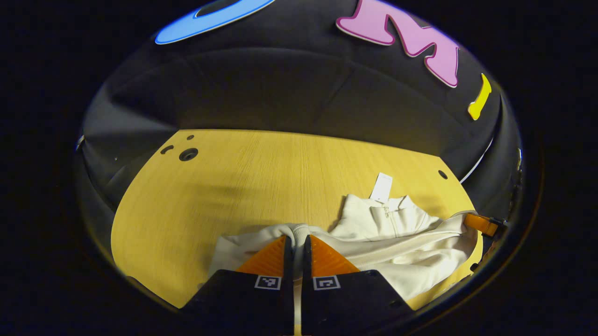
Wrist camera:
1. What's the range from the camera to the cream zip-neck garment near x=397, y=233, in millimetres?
The camera is 199 millimetres from the cream zip-neck garment near x=397, y=233.
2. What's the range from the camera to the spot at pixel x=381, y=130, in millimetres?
The camera is 358 millimetres from the spot at pixel x=381, y=130.
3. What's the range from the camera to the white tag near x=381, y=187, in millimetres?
The camera is 290 millimetres from the white tag near x=381, y=187.
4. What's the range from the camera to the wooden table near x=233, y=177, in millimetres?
The camera is 267 millimetres from the wooden table near x=233, y=177.
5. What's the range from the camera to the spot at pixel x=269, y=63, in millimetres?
The camera is 211 millimetres from the spot at pixel x=269, y=63.
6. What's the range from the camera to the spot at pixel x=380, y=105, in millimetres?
The camera is 284 millimetres from the spot at pixel x=380, y=105.
